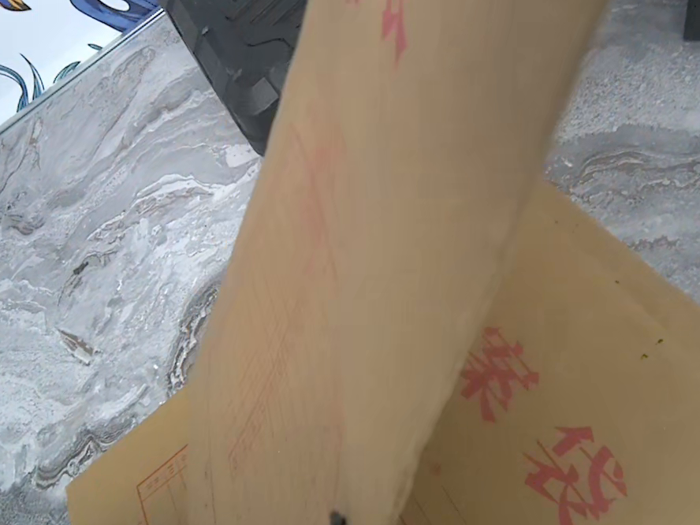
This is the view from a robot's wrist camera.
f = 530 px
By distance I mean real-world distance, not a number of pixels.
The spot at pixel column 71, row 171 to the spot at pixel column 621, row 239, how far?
approx. 45.7 centimetres

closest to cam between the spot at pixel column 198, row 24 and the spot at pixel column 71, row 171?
the spot at pixel column 198, row 24

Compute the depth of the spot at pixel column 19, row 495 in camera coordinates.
approx. 36.7 centimetres

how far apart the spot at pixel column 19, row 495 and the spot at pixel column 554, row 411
approx. 35.7 centimetres

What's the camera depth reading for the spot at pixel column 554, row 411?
approx. 25.4 centimetres

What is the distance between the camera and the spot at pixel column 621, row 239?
approx. 27.4 centimetres

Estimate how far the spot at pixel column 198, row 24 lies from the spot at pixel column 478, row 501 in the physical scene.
approx. 32.8 centimetres

